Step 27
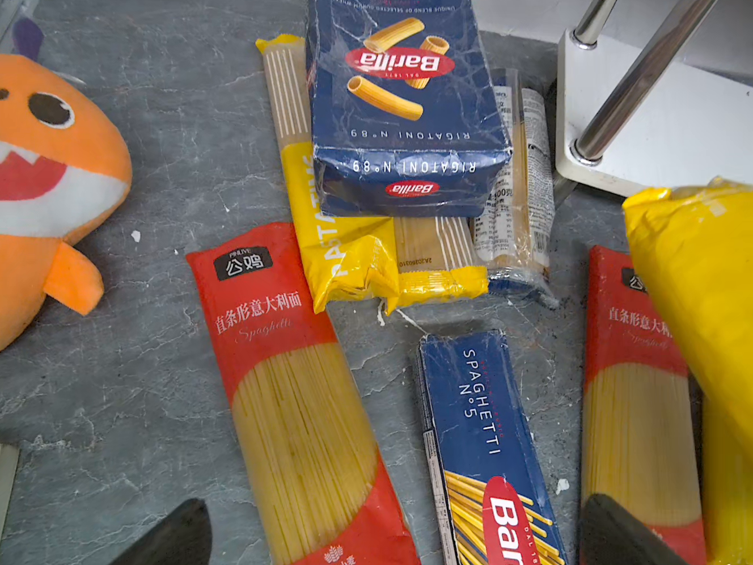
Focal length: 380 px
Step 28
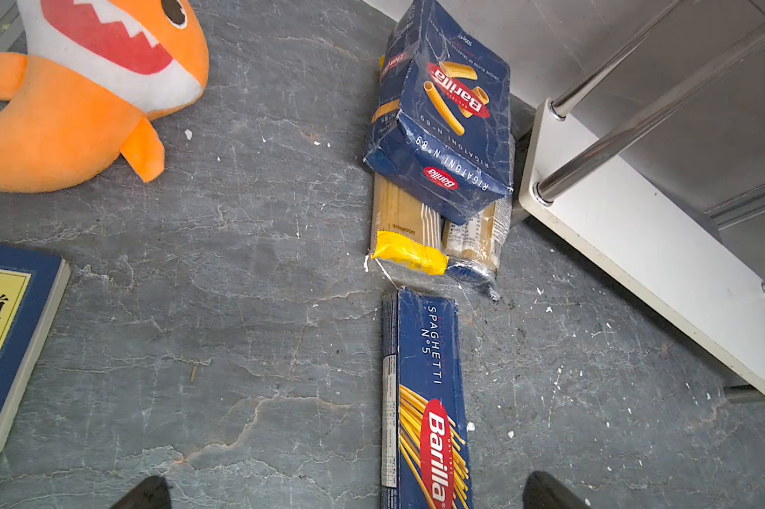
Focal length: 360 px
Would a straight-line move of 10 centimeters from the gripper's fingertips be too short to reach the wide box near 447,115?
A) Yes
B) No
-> A
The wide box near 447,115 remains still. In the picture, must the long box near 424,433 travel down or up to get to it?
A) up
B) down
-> A
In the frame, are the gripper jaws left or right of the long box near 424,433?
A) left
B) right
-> A
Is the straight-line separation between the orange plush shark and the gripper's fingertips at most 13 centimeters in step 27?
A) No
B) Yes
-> A
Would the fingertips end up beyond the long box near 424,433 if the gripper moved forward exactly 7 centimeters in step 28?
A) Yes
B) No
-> B
